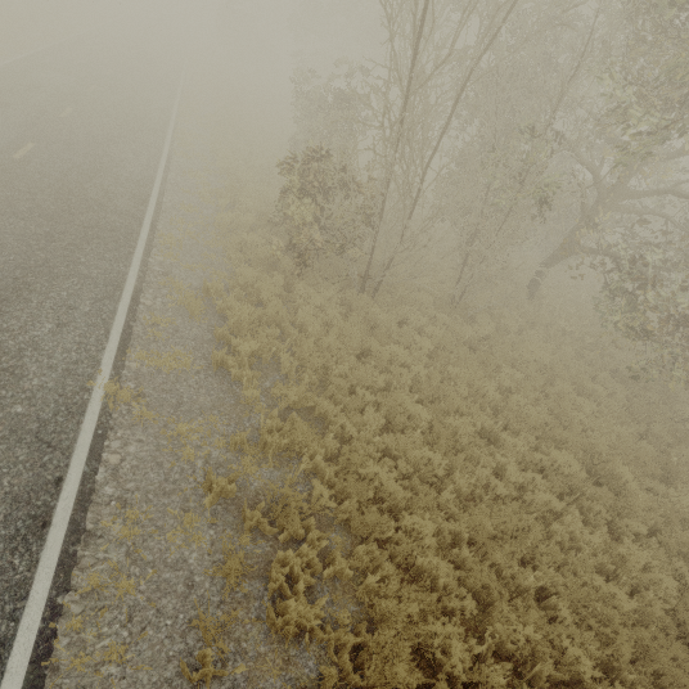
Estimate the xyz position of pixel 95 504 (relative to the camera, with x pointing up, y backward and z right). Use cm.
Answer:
(-208, -513, -323)

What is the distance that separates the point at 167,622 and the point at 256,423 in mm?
3222

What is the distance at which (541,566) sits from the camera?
672 cm

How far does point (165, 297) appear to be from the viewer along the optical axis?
357 inches

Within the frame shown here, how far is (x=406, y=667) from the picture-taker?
428cm

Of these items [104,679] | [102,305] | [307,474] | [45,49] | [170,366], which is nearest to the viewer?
[104,679]

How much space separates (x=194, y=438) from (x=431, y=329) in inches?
279

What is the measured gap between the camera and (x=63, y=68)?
20.3 m

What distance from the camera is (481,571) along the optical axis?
629cm

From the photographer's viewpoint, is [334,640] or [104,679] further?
[334,640]

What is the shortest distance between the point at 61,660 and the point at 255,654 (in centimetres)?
194

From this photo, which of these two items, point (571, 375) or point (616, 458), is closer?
point (616, 458)

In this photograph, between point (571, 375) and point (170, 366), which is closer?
point (170, 366)

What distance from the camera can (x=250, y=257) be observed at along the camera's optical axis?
11786 mm

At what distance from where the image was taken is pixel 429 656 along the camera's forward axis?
5.13 meters

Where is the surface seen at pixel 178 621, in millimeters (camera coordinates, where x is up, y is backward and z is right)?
(-3151, -4498, -1896)

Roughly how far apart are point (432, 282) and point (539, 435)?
6.57m

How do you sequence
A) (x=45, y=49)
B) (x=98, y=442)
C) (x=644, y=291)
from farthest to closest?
(x=45, y=49) → (x=644, y=291) → (x=98, y=442)

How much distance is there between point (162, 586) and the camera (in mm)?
4709

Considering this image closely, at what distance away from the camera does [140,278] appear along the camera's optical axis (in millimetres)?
9151

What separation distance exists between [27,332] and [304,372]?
16.4 ft

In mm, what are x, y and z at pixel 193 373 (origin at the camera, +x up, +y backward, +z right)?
(-552, -7556, -2837)

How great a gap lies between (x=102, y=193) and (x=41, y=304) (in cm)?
556
